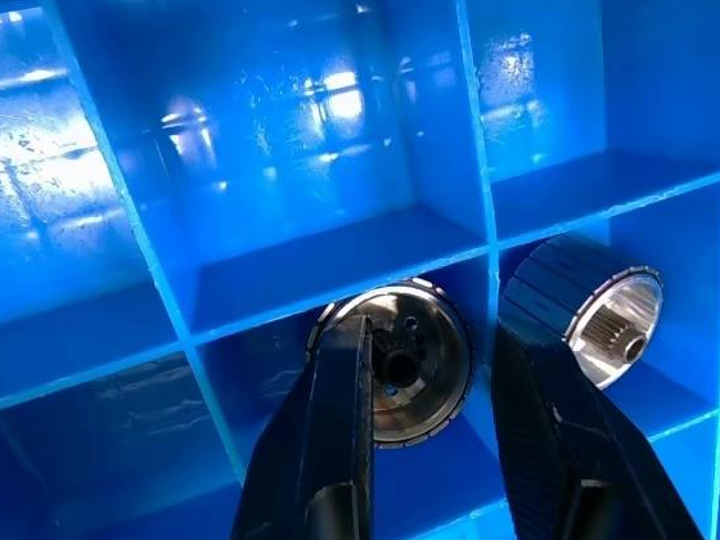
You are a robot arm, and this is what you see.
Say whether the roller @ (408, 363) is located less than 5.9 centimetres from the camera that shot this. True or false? False.
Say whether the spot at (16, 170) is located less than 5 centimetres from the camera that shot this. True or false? False.
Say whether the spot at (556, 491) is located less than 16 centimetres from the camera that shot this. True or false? True.
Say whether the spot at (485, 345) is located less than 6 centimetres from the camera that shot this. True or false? False.
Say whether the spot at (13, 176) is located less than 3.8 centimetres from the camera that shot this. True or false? False.
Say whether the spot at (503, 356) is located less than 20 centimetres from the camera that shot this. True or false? True.
